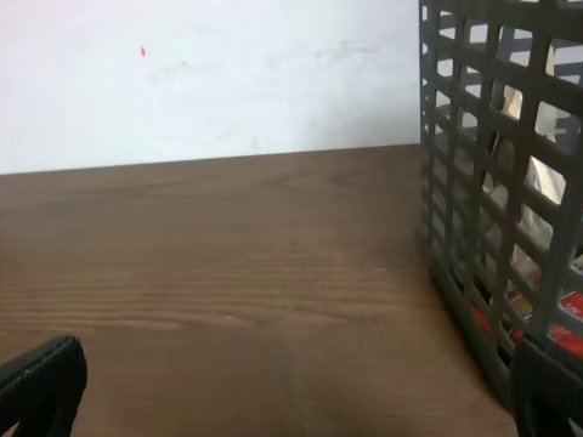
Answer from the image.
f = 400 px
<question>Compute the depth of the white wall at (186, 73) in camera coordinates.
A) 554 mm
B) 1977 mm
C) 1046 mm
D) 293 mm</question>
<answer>A)</answer>
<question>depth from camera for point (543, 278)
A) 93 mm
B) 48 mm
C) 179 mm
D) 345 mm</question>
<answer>C)</answer>
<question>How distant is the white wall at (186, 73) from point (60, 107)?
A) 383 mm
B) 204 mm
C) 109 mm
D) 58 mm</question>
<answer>B)</answer>
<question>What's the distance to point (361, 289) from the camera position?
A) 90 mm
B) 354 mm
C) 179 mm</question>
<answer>B)</answer>
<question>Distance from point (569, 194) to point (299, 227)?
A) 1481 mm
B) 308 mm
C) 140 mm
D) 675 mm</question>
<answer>B)</answer>
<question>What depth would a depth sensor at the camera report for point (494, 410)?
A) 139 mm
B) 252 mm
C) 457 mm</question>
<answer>B)</answer>
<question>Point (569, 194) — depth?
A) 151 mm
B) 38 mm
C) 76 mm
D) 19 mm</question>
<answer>A)</answer>
